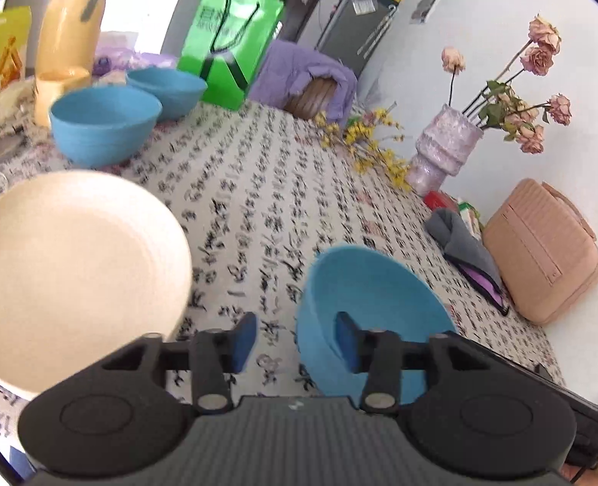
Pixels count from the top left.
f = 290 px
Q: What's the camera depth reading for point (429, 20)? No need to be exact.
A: 1450 millimetres.
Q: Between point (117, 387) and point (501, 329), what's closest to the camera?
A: Point (117, 387).
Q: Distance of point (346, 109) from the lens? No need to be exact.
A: 1158 millimetres.
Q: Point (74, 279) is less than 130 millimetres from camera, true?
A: No.
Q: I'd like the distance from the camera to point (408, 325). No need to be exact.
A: 236 millimetres.
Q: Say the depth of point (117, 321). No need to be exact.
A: 168 millimetres.
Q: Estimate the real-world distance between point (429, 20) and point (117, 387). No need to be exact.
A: 2397 millimetres.
